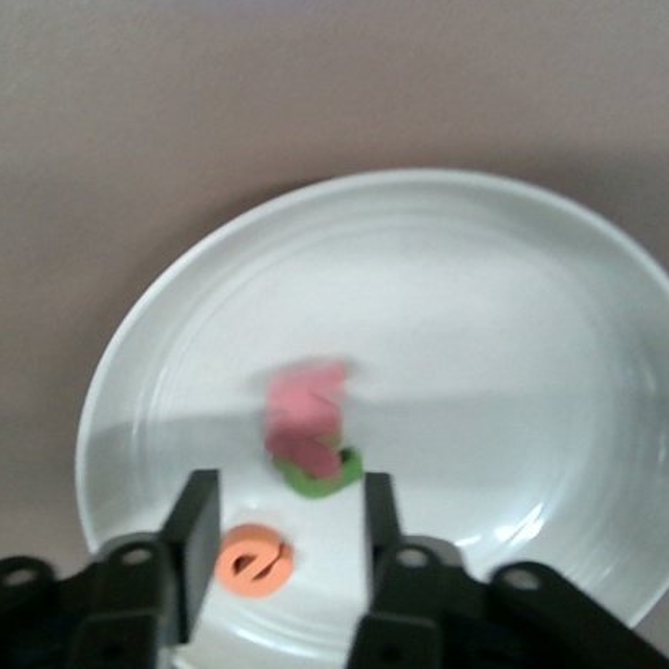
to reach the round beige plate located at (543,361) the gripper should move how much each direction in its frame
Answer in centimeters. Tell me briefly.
Should be 7.8 centimetres to the right, 2.9 centimetres up and 4.2 centimetres forward.
